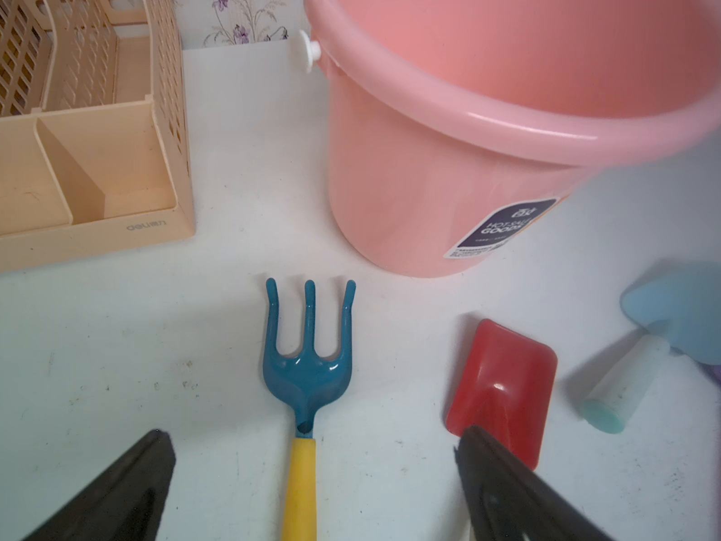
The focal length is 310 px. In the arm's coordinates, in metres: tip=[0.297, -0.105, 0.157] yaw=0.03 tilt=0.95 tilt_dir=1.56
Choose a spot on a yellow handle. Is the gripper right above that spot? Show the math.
Yellow handle: pixel (300, 511)
Where the gripper would land: (307, 440)
Offset right in the image ≈ -0.004 m
Offset up in the image ≈ -0.038 m
Image right, in the arm's axes = (cos(yaw), sin(yaw)) = (cos(0.03), sin(0.03)) = (1.000, 0.030)
Image up, in the arm's axes = (-sin(yaw), cos(yaw)) = (-0.030, 1.000)
Move = offset right * image right + offset up * image up = -0.004 * (1.000, 0.030) + (-0.038) * (-0.030, 1.000) = (-0.003, -0.038) m
Target = tip + move = (0.297, -0.105) + (-0.003, -0.038) = (0.294, -0.143) m
Distance to move = sqrt((-0.003)^2 + (-0.038)^2) = 0.038 m
Lined up (within 0.02 m)? 0.038 >= 0.02, so no
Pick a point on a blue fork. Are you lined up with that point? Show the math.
Blue fork: pixel (306, 380)
Where the gripper would land: (307, 440)
Offset right in the image ≈ -0.002 m
Offset up in the image ≈ 0.039 m
Image right, in the arm's axes = (cos(yaw), sin(yaw)) = (cos(0.03), sin(0.03)) = (1.000, 0.030)
Image up, in the arm's axes = (-sin(yaw), cos(yaw)) = (-0.030, 1.000)
Move = offset right * image right + offset up * image up = -0.002 * (1.000, 0.030) + 0.039 * (-0.030, 1.000) = (-0.003, 0.039) m
Target = tip + move = (0.297, -0.105) + (-0.003, 0.039) = (0.294, -0.066) m
Distance to move = sqrt((-0.003)^2 + 0.039^2) = 0.039 m
Lined up (within 0.02 m)? 0.039 >= 0.02, so no
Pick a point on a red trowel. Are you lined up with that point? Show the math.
Red trowel: pixel (508, 377)
Where the gripper would land: (307, 440)
Offset right in the image ≈ 0.161 m
Offset up in the image ≈ 0.042 m
Image right, in the arm's axes = (cos(yaw), sin(yaw)) = (cos(0.03), sin(0.03)) = (1.000, 0.030)
Image up, in the arm's axes = (-sin(yaw), cos(yaw)) = (-0.030, 1.000)
Move = offset right * image right + offset up * image up = 0.161 * (1.000, 0.030) + 0.042 * (-0.030, 1.000) = (0.160, 0.047) m
Target = tip + move = (0.297, -0.105) + (0.160, 0.047) = (0.457, -0.058) m
Distance to move = sqrt(0.160^2 + 0.047^2) = 0.167 m
Lined up (within 0.02 m)? 0.167 >= 0.02, so no
